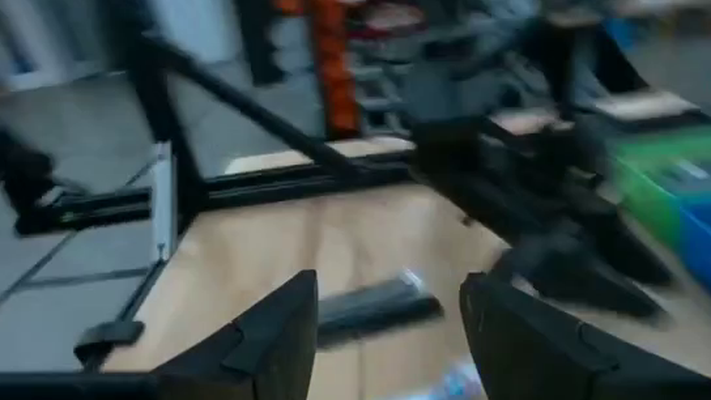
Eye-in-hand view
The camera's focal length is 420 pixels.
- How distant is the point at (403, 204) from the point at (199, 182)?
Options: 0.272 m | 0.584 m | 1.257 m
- 0.272 m
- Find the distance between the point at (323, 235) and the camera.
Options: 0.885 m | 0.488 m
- 0.488 m
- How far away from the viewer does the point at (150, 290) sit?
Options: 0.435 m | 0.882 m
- 0.435 m
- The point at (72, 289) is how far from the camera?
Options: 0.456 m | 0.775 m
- 0.456 m
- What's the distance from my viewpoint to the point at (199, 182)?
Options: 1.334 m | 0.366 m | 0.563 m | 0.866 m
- 0.563 m
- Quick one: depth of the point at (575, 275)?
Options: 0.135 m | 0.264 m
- 0.264 m
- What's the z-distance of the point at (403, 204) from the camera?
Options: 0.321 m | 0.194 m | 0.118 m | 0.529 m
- 0.529 m
